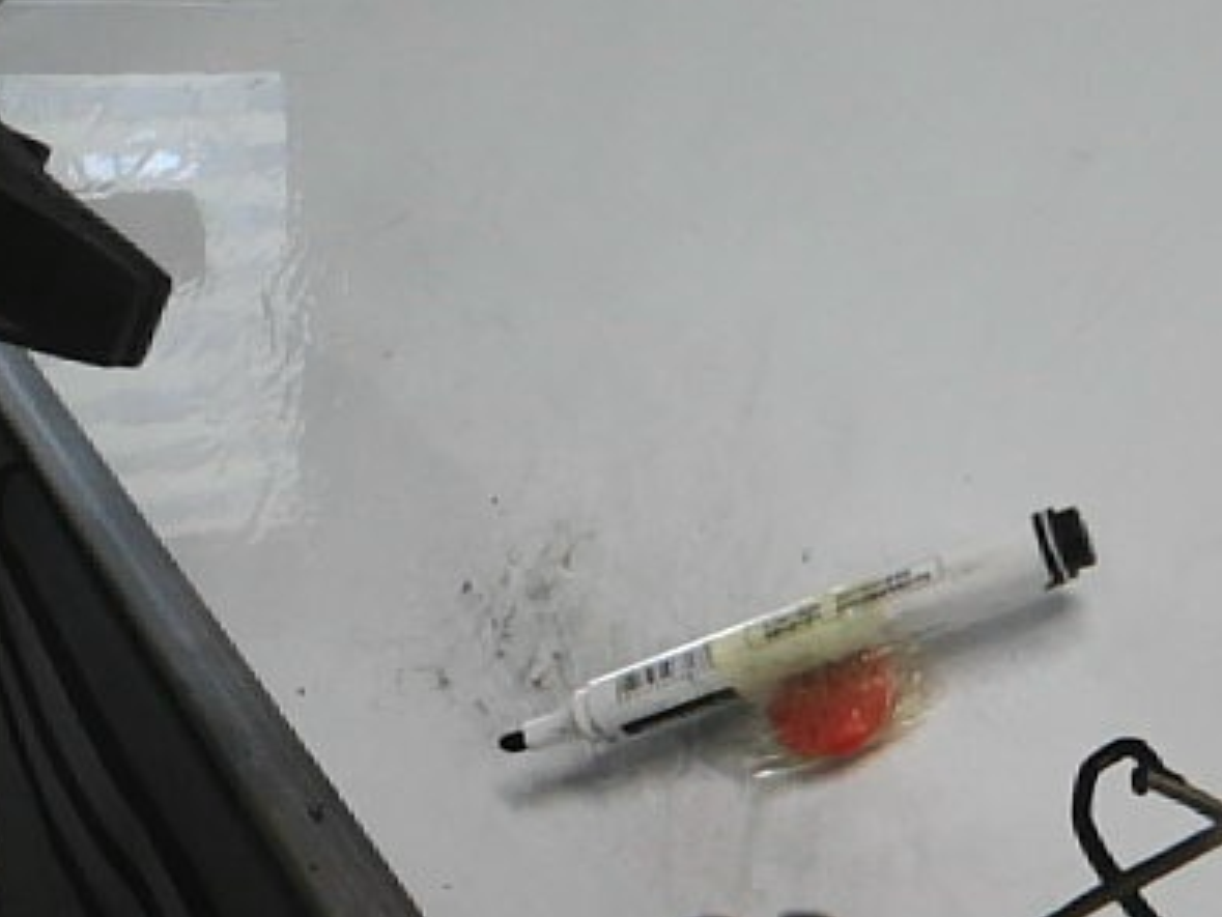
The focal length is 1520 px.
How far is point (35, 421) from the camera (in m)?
0.547
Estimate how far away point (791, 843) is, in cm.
31.7
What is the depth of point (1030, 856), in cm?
29.0
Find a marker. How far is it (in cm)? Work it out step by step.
Pixel: (956, 589)
Edge pixels: (511, 752), (1085, 538)
Size in pixels = sqrt((1085 - 511)^2 + (752 - 538)^2) = 613 px
Physical size: about 13.5 cm
Distance from the camera = focal length * physical size / size in pixels = 1520 * 13.5 / 613 = 33.5 cm
